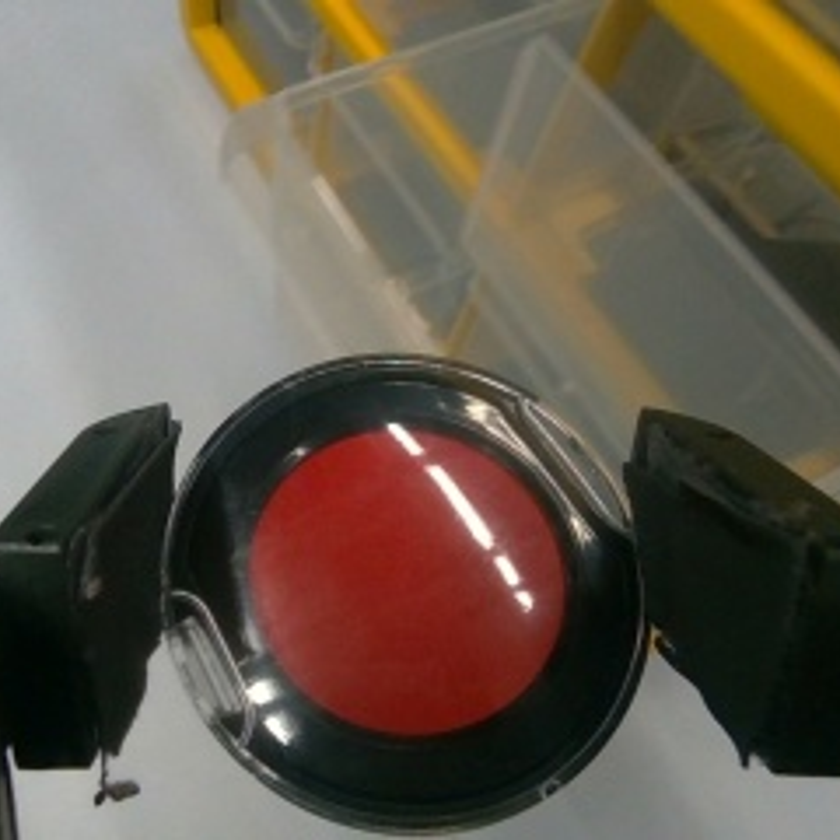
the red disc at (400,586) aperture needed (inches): 1.3
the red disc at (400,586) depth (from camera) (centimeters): 8.1
